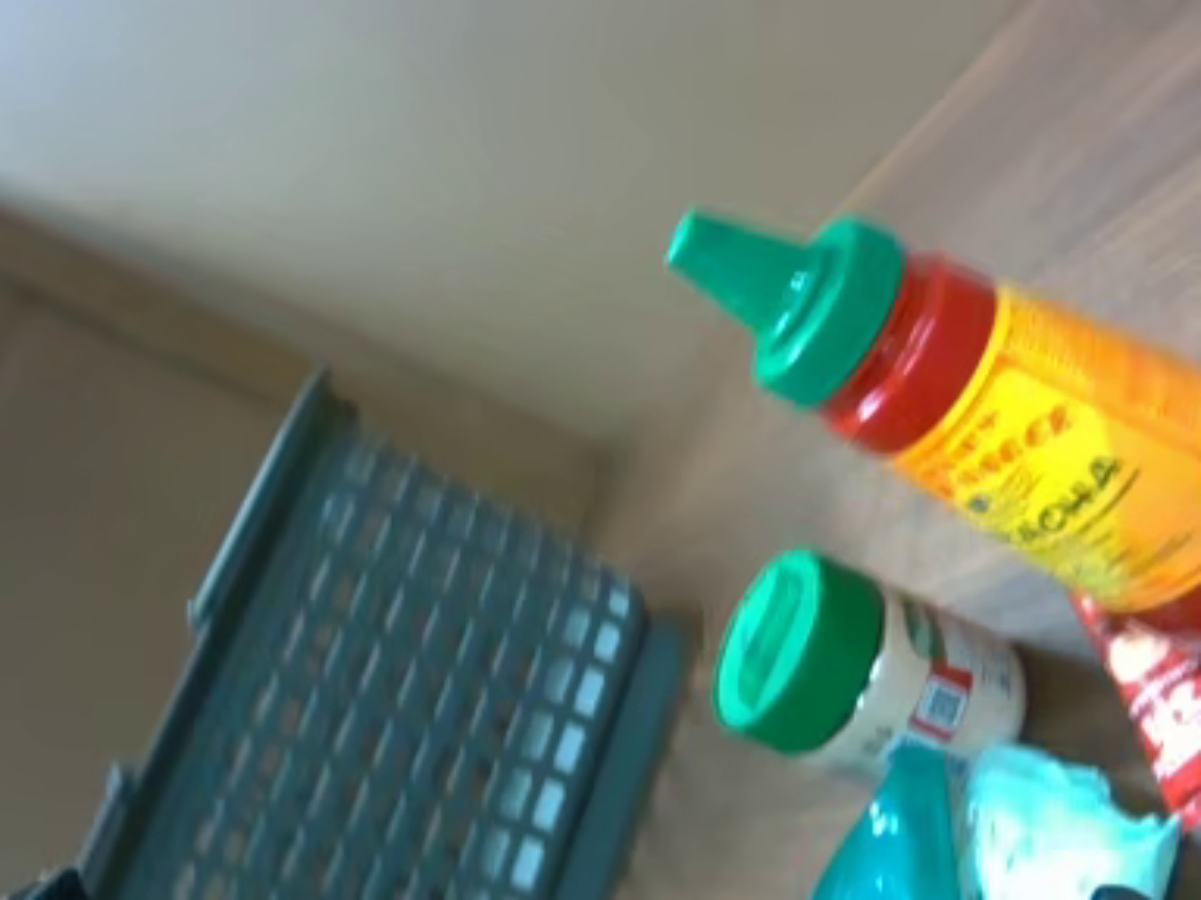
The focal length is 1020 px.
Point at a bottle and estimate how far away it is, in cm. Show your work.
Pixel: (1168, 485)
Edges: (988, 532), (1082, 320)
Size in the image = √((1082 − 988)² + (532 − 320)²) = 232 px
Physical size ≈ 4.9 cm
Depth = focal length × physical size ÷ size in the image = 1020 × 4.9 ÷ 232 = 21.5 cm
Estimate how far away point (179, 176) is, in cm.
93.0
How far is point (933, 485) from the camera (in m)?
0.225
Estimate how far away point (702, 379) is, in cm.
87.7
